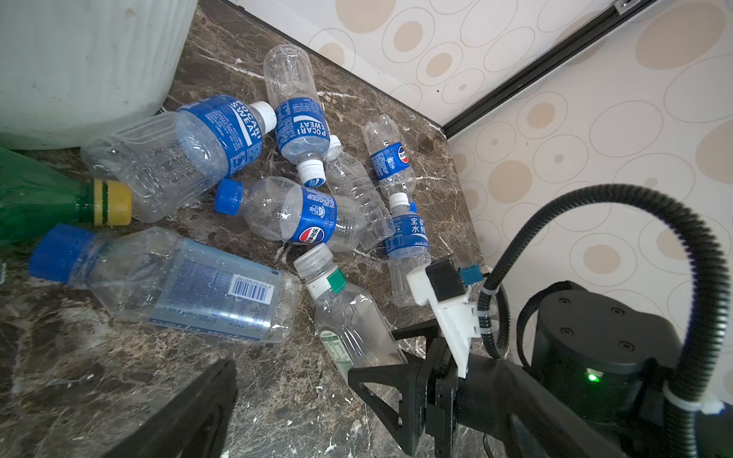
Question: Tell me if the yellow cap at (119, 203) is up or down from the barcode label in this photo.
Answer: up

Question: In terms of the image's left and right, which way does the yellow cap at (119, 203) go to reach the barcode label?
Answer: right

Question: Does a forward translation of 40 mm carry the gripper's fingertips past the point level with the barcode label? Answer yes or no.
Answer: no

